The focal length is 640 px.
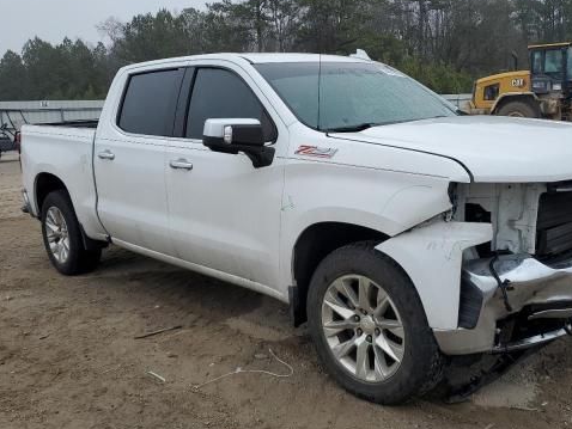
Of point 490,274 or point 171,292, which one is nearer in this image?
point 490,274

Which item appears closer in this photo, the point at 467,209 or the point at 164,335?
the point at 467,209

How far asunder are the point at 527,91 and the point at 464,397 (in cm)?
1757

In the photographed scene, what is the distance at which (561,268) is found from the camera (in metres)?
2.95

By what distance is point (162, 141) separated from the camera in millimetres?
4652

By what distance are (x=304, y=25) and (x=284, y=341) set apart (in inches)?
819

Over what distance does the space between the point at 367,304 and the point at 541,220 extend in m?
0.96

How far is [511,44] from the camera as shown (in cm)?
6044

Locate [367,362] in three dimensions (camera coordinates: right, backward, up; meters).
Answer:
(0.44, -3.41, -0.79)

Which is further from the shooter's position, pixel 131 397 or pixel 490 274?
pixel 131 397

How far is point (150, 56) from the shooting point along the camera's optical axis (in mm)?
50865

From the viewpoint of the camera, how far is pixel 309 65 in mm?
4391

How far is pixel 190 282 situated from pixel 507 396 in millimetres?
3110

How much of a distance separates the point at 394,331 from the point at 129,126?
289 centimetres

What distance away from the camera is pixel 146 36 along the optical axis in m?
51.3

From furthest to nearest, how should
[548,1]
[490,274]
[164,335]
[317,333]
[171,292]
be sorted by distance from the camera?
[548,1]
[171,292]
[164,335]
[317,333]
[490,274]

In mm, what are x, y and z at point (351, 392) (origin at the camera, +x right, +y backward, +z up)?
(356, -3491, -973)

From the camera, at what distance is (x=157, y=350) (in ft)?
14.3

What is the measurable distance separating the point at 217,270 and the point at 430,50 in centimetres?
5929

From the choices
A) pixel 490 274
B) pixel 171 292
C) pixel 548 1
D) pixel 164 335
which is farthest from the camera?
pixel 548 1

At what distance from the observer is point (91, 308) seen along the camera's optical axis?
207 inches

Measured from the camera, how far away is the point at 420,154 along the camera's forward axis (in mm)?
2987

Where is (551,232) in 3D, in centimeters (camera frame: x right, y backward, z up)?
(129, -307, -9)
